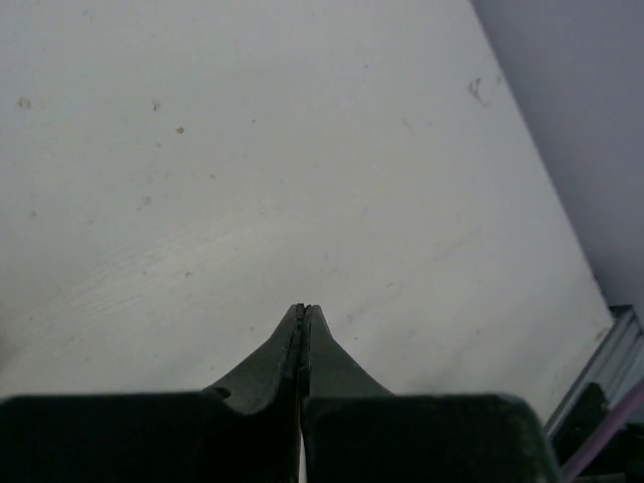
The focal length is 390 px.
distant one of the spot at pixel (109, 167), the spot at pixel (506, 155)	The spot at pixel (506, 155).
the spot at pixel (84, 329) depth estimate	10.7 inches.
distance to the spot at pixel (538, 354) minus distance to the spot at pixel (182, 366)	9.2 inches.
